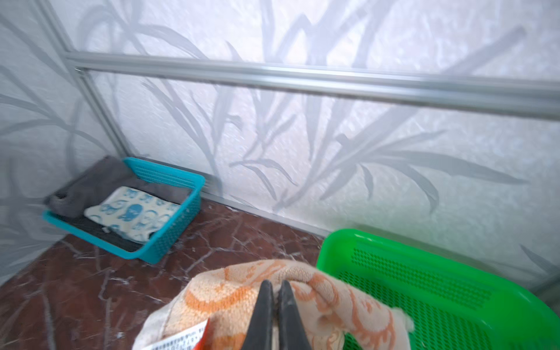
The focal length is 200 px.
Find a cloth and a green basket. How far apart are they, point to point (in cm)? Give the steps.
Cloth: at (133, 212), depth ≈ 58.2 cm
Green basket: at (471, 310), depth ≈ 39.6 cm
Gap in the image plane ≈ 82.5 cm
Depth gap = 58.2 − 39.6 = 18.6 cm
Distance = √(gap in the image plane² + depth gap²) = √(82.5² + 18.6²) = 84.6 cm
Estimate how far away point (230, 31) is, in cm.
37.2
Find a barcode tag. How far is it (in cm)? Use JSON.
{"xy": [187, 338], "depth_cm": 9.9}
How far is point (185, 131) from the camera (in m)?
0.579
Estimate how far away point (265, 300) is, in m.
0.078
